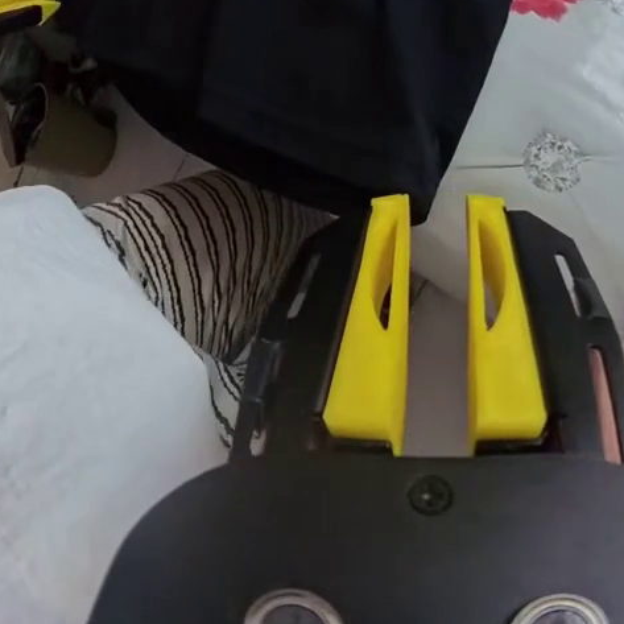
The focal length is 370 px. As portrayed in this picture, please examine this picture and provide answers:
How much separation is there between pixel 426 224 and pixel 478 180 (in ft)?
0.12

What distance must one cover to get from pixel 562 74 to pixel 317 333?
18.3cm

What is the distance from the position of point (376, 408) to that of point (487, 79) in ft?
0.57

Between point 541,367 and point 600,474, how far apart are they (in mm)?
25

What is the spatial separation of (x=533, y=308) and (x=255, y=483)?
0.211 feet

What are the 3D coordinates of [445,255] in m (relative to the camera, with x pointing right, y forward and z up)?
(0.066, 0.176, 0.027)

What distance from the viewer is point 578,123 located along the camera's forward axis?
0.438ft

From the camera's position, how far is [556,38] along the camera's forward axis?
0.13 meters

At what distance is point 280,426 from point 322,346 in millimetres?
19

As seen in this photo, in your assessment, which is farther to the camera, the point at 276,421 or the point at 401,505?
the point at 276,421

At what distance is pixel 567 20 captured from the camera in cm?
12.6

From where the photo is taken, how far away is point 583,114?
132 millimetres

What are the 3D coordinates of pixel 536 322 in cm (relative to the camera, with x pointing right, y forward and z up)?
(4.6, 6.9, -0.4)

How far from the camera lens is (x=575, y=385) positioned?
5.9 cm

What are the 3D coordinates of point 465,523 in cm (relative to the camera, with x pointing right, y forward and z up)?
(1.9, 4.7, -3.1)

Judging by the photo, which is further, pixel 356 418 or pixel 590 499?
pixel 356 418

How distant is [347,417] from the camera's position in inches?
2.72

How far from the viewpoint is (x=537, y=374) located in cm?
6.3

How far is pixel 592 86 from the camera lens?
5.01 inches

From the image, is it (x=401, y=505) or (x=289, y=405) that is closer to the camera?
(x=401, y=505)

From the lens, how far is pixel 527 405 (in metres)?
0.06
